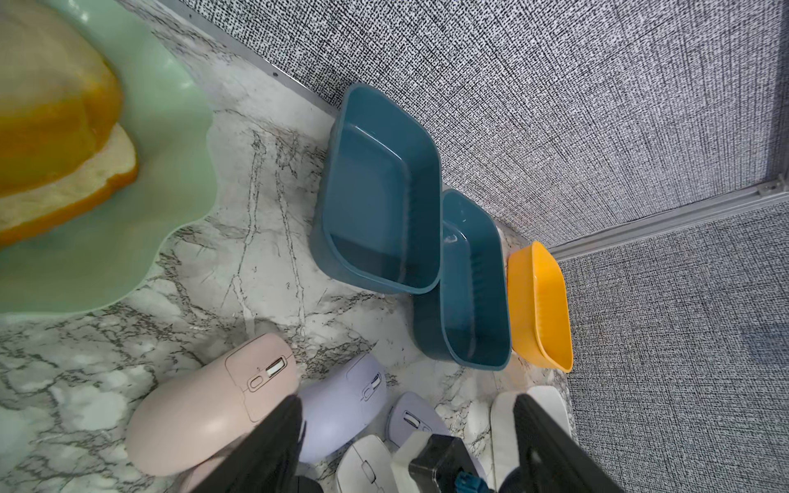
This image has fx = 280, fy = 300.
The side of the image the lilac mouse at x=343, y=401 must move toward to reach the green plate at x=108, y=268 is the left.
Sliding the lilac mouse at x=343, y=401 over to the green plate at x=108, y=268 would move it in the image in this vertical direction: up.
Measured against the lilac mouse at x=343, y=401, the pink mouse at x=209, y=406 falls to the left in the image.
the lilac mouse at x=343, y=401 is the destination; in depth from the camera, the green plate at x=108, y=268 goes farther
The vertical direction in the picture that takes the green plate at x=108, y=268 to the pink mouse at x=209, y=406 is down.
